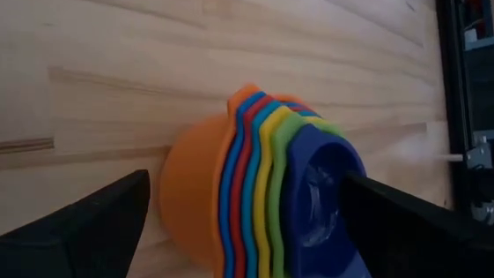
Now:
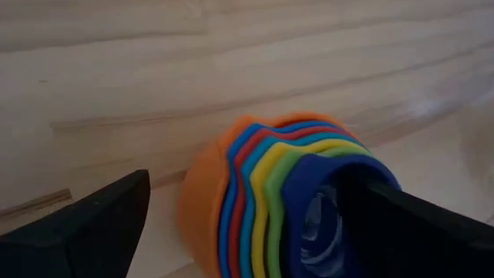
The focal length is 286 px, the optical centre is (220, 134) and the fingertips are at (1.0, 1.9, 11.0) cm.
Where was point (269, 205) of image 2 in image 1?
[274, 154]
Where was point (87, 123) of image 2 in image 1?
[86, 77]
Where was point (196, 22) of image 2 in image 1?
[196, 16]
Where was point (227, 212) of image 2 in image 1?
[231, 164]
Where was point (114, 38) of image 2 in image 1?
[122, 5]
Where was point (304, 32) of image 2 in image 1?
[281, 51]
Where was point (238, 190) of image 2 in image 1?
[244, 142]
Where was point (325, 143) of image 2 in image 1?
[317, 120]
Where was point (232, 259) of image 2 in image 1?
[234, 209]
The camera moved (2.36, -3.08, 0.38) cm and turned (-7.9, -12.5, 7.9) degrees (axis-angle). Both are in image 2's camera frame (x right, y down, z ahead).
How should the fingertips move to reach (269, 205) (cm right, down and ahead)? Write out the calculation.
Same point in image 1: (274, 154)
Lens distortion: small
Without the rotation = (274, 154) rotated by (7.9, 12.5, -7.9) degrees = (342, 102)
Disparity in y = 102 - 205 = -103 px
Pixels from centre = 102 - 134 = -32 px
Depth = (focal length · move down - pixels from centre · move ahead) / disparity = (286 · (-3.08) - (-32) · 0.38) / (-103) = (-880.88 - (-12.16)) / (-103) = -868.72 / (-103) = 8.4 cm
Right of the camera = (x - centre x) · depth / focal length = (269 - 220) · 8.4 / 286 = 1.4 cm
Down from the camera = (y - centre y) · depth / focal length = (205 - 134) · 8.4 / 286 = 2.1 cm
Offset = (right, down, depth) - fingertips = (1.4, 2.1, 8.4) - (1.0, 1.9, 11.0) = (0.4, 0.2, -2.6) cm
Between the fingers? yes
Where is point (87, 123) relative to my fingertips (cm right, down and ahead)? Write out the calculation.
Same point in image 1: (86, 77)
Lens distortion: small
Without the rotation = (86, 77) rotated by (7.9, 12.5, -7.9) degrees = (144, 55)
Disparity in y = 55 - 123 = -68 px
Pixels from centre = 55 - 134 = -79 px
Depth = (focal length · move down - pixels from centre · move ahead) / disparity = (286 · (-3.08) - (-79) · 0.38) / (-68) = (-880.88 - (-30.02)) / (-68) = -850.86 / (-68) = 12.5 cm
Right of the camera = (x - centre x) · depth / focal length = (87 - 220) · 12.5 / 286 = -5.8 cm
Down from the camera = (y - centre y) · depth / focal length = (123 - 134) · 12.5 / 286 = -0.5 cm
Offset = (right, down, depth) - fingertips = (-5.8, -0.5, 12.5) - (1.0, 1.9, 11.0) = (-6.8, -2.4, 1.5) cm
Between the fingers? no
